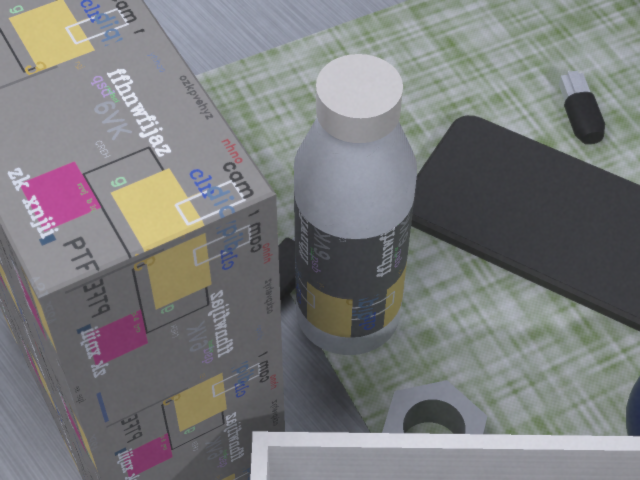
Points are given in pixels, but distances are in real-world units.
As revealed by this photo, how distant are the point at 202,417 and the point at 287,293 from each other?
17.3 centimetres

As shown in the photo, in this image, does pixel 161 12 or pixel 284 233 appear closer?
pixel 284 233

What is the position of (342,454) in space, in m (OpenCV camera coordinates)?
(0.007, 0.065, 0.363)

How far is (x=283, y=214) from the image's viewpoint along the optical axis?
559 millimetres

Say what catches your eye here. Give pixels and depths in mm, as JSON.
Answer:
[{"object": "plug", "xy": [582, 108], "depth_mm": 582}]

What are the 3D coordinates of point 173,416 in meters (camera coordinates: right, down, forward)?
(-0.043, 0.052, 0.349)

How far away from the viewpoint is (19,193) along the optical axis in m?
0.290

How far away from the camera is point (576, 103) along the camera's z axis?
0.584m

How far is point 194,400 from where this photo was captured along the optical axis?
34.8cm

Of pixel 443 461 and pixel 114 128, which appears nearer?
pixel 114 128

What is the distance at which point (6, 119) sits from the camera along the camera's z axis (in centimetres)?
30.4

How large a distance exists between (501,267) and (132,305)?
0.277 metres

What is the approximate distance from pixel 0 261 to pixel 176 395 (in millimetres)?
69

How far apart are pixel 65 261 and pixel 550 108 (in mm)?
372

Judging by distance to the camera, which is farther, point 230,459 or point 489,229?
point 489,229

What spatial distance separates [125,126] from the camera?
30.3cm

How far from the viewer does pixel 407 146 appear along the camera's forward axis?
43.6cm

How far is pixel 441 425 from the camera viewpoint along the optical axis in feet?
1.627
